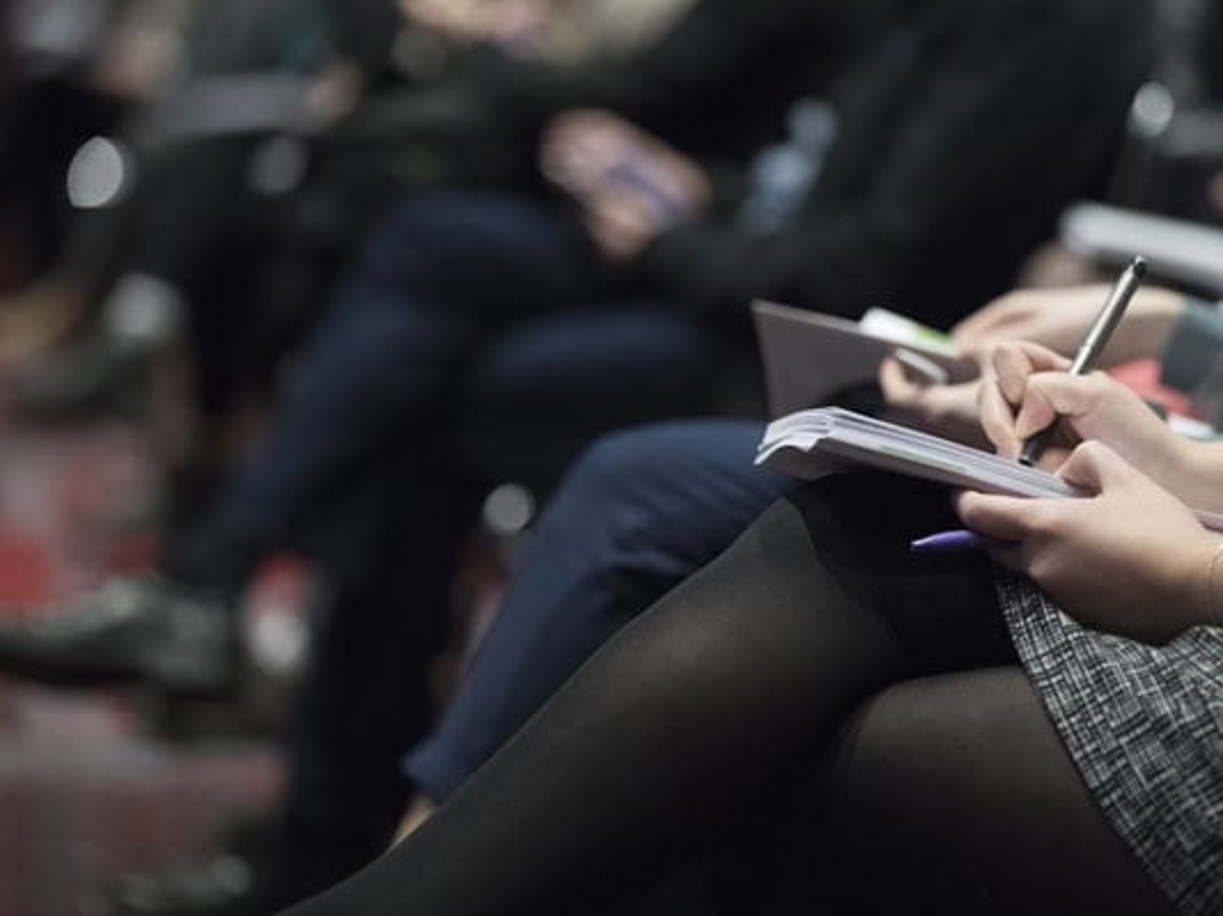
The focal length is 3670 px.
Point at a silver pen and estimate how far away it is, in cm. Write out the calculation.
Pixel: (1093, 343)
Edges: (1026, 464), (1141, 258)
Size in the image = √((1141 - 1026)² + (464 - 258)²) = 236 px
Actual size ≈ 12.0 cm
Depth = focal length · actual size / size in the image = 3670 · 12.0 / 236 = 186.6 cm
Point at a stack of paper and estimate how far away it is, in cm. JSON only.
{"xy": [916, 458], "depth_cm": 168.8}
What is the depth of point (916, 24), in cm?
276.8
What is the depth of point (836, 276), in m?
2.757
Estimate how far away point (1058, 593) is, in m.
1.673
